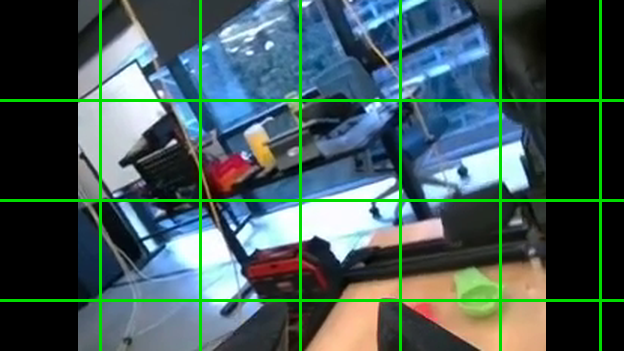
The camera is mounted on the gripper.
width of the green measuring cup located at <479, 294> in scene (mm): 58
